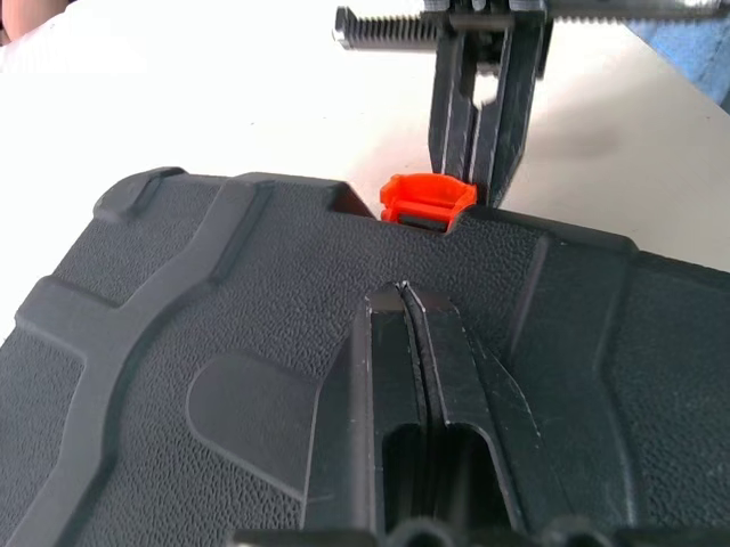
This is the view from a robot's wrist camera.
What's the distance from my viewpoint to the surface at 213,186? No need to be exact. 154 millimetres
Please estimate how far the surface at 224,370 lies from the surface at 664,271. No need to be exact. 106 millimetres
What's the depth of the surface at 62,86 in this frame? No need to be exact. 382 millimetres
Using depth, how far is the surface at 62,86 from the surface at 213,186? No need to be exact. 335 millimetres
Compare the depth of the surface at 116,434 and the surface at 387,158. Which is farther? The surface at 387,158
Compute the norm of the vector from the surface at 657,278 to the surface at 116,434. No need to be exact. 135 millimetres
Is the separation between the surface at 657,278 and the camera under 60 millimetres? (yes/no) No
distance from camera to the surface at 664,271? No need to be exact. 99 millimetres
